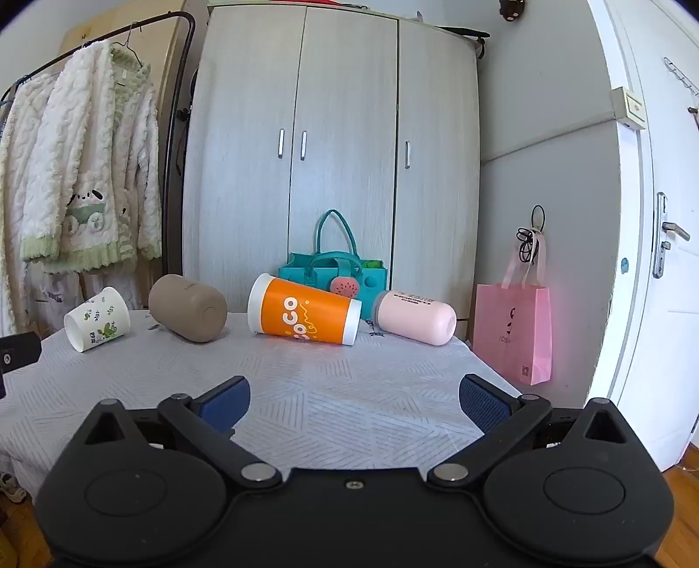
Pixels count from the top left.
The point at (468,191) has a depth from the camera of 111.4cm.
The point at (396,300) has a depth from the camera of 45.4cm.
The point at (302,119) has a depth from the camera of 92.3cm.
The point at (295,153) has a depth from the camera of 94.6cm.
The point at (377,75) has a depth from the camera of 93.5cm.
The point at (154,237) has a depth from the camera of 84.1cm.
